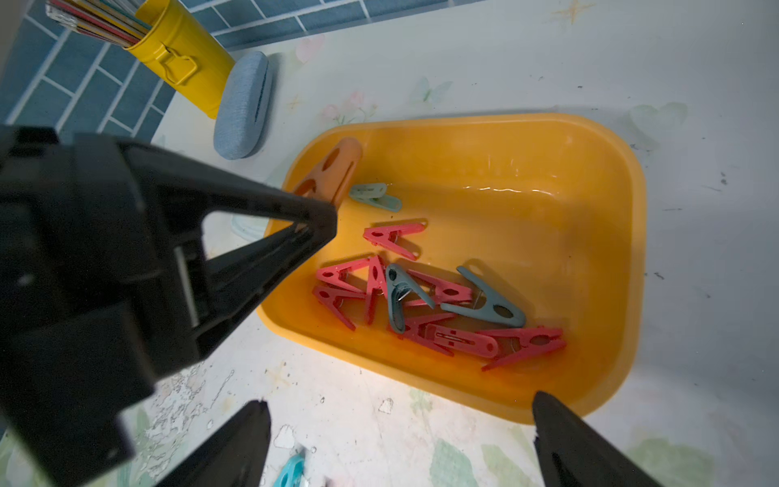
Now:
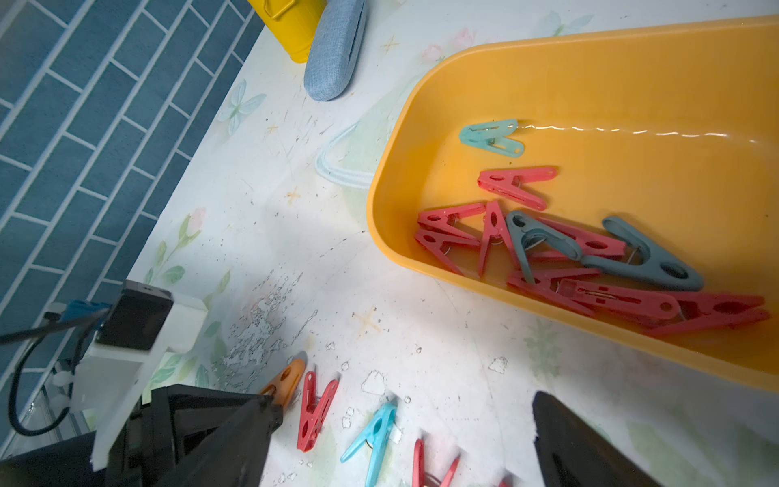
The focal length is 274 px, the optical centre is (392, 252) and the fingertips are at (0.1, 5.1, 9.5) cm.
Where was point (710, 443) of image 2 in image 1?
[537, 455]
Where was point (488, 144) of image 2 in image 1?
[372, 201]
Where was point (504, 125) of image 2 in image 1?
[377, 188]
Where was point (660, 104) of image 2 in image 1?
[497, 168]
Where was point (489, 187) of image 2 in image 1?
[372, 242]
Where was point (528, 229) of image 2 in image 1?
[397, 282]
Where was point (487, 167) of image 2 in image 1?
[373, 221]
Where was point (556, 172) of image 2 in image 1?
[425, 225]
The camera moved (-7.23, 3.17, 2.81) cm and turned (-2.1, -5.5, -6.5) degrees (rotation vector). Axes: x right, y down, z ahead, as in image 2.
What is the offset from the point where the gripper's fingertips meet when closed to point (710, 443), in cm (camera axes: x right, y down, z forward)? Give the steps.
Match in image 1: (537, 455)
Lens distortion: small
Without the rotation = (537, 455) rotated by (2.1, 5.5, 6.5) degrees = (543, 467)
Shift in x = 543 - 710 = -167 px
Pixels from centre = 543 - 392 = 151 px
Depth = (focal length · move right - pixels from centre · move ahead) / shift = (274 · (-7.23) - 151 · 2.81) / (-167) = (-1981.02 - 424.31) / (-167) = -2405.33 / (-167) = 14.4 cm
Right of the camera ≈ 16.8 cm
Down from the camera ≈ 9.4 cm
From the fingertips = (right, down, depth) - fingertips = (16.8, 9.4, 14.4) - (0.1, 5.1, 9.5) = (16.7, 4.3, 4.9) cm
Between the fingers? no
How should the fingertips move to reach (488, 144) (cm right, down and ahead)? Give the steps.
Match in image 1: (372, 201)
Lens distortion: small
Without the rotation = (372, 201) rotated by (2.1, 5.5, 6.5) degrees = (405, 190)
Shift in x = 405 - 488 = -83 px
Pixels from centre = 405 - 392 = 13 px
Depth = (focal length · move right - pixels from centre · move ahead) / shift = (274 · (-7.23) - 13 · 2.81) / (-83) = (-1981.02 - 36.53) / (-83) = -2017.55 / (-83) = 24.3 cm
Right of the camera ≈ 8.5 cm
Down from the camera ≈ -8.9 cm
From the fingertips = (right, down, depth) - fingertips = (8.5, -8.9, 24.3) - (0.1, 5.1, 9.5) = (8.4, -14.0, 14.8) cm
Between the fingers? no
